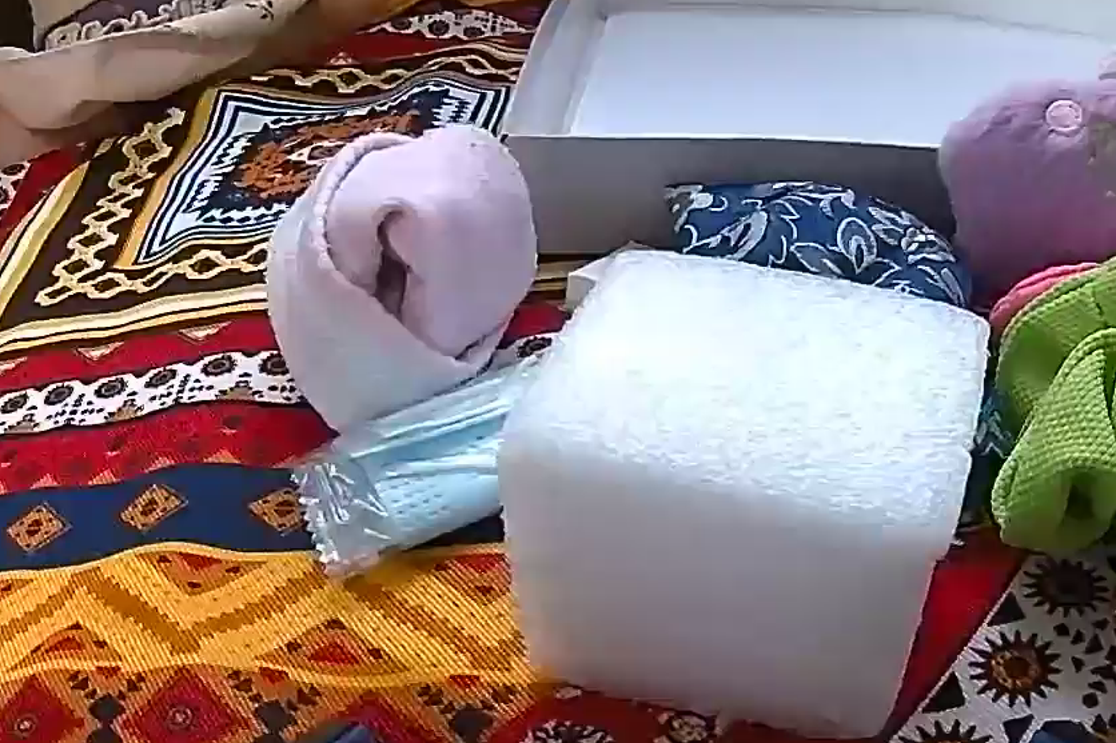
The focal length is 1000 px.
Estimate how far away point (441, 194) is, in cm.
18.4
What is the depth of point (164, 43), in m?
0.30
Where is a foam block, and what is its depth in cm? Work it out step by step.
Pixel: (740, 480)
Edge pixels: (502, 441), (953, 535)
Size in pixels = √((953 − 502)² + (535 − 441)²) = 461 px
Real size ≈ 5.9 cm
Distance = focal length × real size / size in pixels = 1000 × 5.9 / 461 = 12.8 cm
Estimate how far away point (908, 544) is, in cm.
12.2
